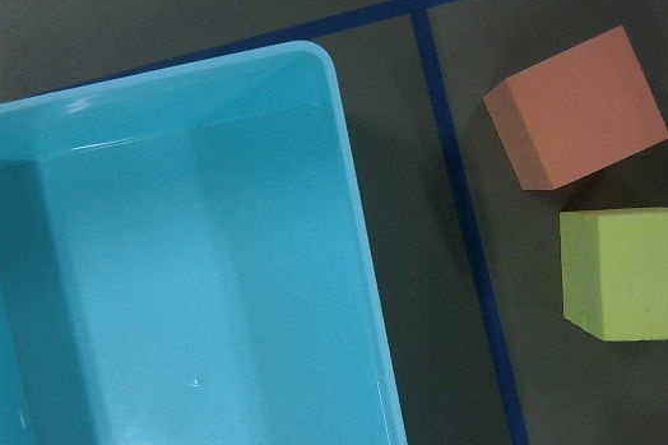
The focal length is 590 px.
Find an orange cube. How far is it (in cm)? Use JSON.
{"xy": [579, 111], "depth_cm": 29.3}
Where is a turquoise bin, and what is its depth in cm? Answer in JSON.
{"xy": [159, 344], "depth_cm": 36.2}
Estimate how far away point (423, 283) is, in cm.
35.6
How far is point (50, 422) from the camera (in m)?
0.367
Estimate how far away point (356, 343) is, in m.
0.358
